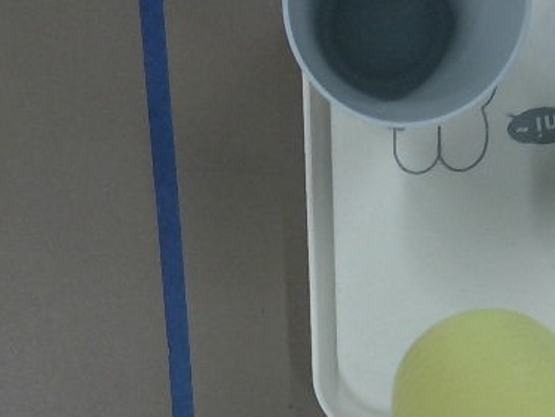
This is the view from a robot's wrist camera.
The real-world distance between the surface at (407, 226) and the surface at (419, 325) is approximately 4.7 centimeters.
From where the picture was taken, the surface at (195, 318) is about 31.9 centimeters away.
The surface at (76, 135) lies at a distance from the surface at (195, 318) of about 9.5 centimeters.
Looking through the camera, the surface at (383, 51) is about 28.8 centimeters away.
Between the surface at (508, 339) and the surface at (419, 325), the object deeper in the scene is the surface at (419, 325).
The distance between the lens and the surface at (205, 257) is 31.3 centimeters.
